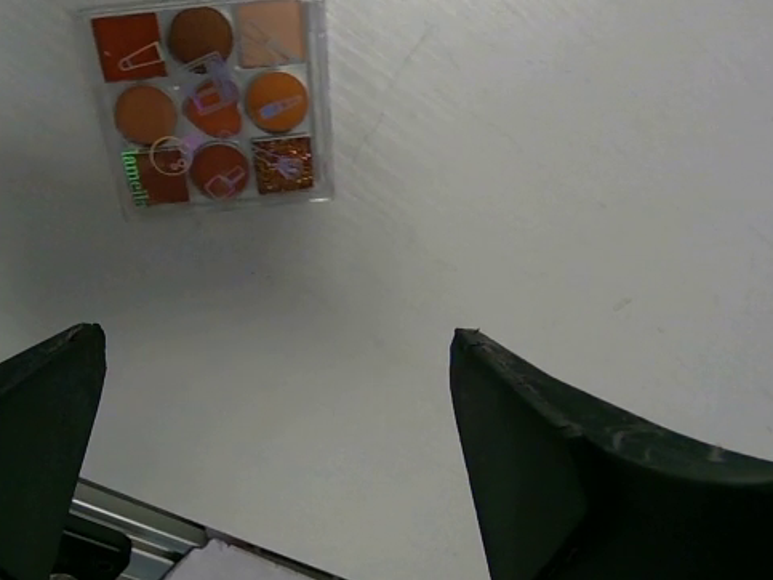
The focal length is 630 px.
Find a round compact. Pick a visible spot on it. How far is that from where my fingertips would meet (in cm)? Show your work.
Where the fingertips would meet: pixel (274, 339), depth ≈ 14.9 cm
Round compact: pixel (143, 114), depth ≈ 19.5 cm
Forward = object depth − fingertip depth = 19.5 − 14.9 = 4.6 cm
Right of the fingertips ≈ -4.2 cm
Down from the fingertips ≈ -6.5 cm
Distance = √(forward² + right² + down²) = √(4.6² + (-4.2)² + (-6.5)²) = 9.0 cm
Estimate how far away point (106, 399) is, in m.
0.26
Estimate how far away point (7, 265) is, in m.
0.22
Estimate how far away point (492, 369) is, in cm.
11.6
